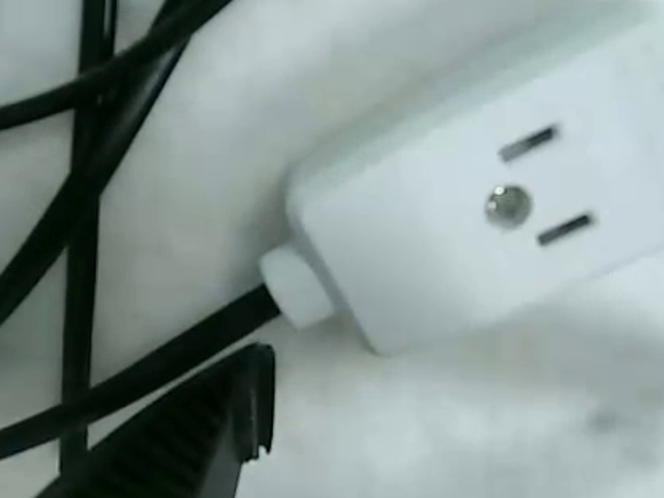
depth of the spot at pixel <388, 415>
(in inches) Leave out the unit.
Answer: 5.0
Is the socket seen at <497, 184> less than 2.1 in away from where the picture was taken?
Answer: No.
Q: distance between the socket seen at <497, 184> and the spot at pixel <115, 86>, in inches? Leave out the unit.
Answer: 2.3
The spot at pixel <26, 382> and the spot at pixel <420, 189>: which one is nearer to the camera?
Answer: spot at pixel <420, 189>
Give the depth of the spot at pixel <11, 197> relative to the camera. (in inches) Leave out the unit.
Answer: 4.5
depth of the spot at pixel <348, 133>
(in inches) Leave out the unit.
Answer: 4.2
Work out how far the spot at pixel <420, 189> is from the spot at pixel <11, 197>. (in inches) Leave out the unit.
Answer: 2.6
